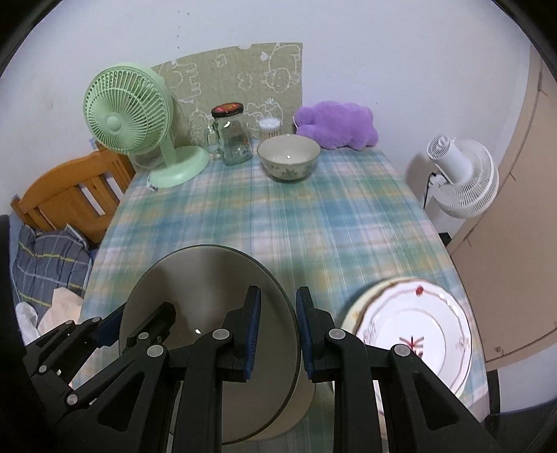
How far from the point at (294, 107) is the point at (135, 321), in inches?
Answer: Taking depth into account, the point at (135, 321) and the point at (294, 107) are 23.0 in apart.
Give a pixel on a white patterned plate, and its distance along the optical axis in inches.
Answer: (411, 335), 8.4 in
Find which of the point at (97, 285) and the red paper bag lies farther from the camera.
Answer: This photo doesn't show any red paper bag.
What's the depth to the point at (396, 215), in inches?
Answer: The point at (396, 215) lies at roughly 14.5 in from the camera.
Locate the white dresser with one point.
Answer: This photo doesn't show any white dresser.
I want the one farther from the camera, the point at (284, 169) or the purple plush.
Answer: Of the point at (284, 169) and the purple plush, the more remote from the camera is the purple plush.
